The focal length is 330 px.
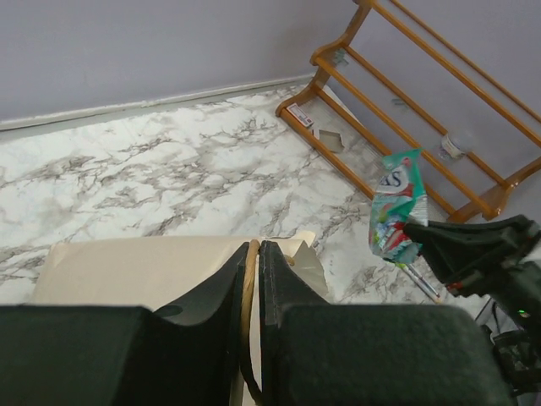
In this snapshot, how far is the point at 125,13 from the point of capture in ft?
1.677

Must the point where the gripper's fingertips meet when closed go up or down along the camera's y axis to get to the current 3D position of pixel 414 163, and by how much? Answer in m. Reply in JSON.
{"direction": "up", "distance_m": 0.070}

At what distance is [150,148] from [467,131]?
2.042 ft

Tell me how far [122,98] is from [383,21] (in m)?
0.608

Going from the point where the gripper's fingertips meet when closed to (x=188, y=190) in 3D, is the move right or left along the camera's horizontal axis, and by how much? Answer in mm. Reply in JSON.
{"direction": "left", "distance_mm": 145}

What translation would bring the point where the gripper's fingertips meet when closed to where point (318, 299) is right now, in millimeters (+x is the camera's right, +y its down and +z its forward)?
(18, 4, -66)

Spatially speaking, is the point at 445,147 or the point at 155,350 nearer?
the point at 155,350

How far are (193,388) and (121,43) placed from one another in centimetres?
62.9

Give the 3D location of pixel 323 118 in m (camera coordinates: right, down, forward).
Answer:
(0.128, -0.228, 0.851)

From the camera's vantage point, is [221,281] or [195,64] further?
[195,64]

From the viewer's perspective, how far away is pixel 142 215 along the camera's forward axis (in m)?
0.538

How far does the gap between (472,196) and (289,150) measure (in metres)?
0.385

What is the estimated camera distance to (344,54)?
777mm

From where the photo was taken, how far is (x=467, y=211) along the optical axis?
0.761 meters

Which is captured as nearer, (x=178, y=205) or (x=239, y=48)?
(x=178, y=205)

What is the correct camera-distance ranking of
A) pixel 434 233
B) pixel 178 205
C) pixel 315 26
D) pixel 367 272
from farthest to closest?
pixel 315 26 > pixel 367 272 > pixel 178 205 > pixel 434 233

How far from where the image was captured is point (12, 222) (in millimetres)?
461

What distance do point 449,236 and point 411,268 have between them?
35.0cm

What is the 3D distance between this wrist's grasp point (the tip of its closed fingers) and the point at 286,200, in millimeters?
524

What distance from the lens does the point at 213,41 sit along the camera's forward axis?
656mm

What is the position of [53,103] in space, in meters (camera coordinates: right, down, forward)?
(-0.378, -0.179, 0.564)

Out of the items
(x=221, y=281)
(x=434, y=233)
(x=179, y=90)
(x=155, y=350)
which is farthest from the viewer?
(x=179, y=90)

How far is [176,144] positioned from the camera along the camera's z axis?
0.642 metres

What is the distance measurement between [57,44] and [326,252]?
0.559m

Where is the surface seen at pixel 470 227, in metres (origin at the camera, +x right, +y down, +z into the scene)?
(0.223, 0.023, 0.372)

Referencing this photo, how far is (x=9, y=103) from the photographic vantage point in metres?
0.520

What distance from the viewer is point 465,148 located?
654 mm
